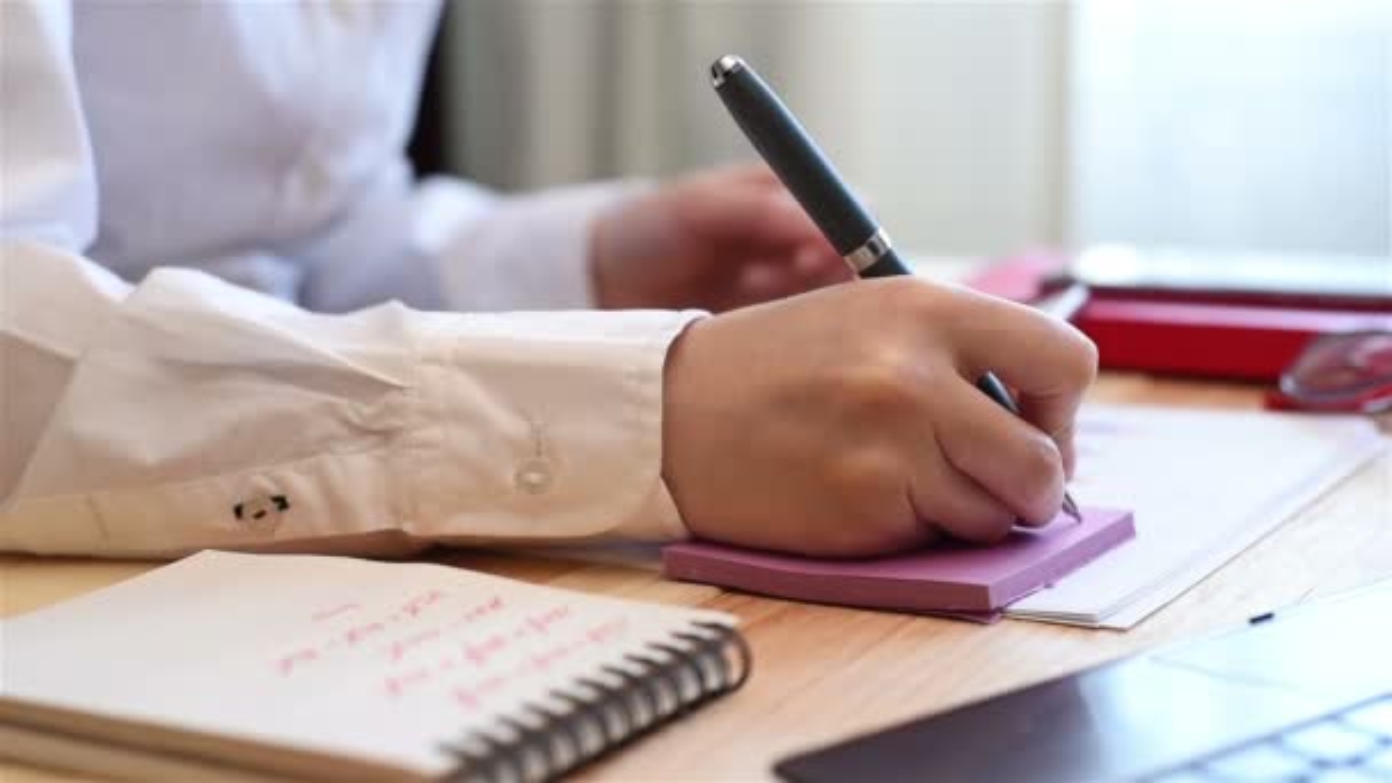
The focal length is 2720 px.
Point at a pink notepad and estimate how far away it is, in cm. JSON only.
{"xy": [914, 568], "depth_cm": 59.8}
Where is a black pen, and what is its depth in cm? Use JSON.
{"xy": [825, 193], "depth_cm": 64.4}
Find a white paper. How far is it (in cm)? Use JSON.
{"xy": [1191, 497], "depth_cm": 67.7}
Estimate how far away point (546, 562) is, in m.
0.64
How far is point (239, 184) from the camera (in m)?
0.90
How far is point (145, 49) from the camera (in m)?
0.80
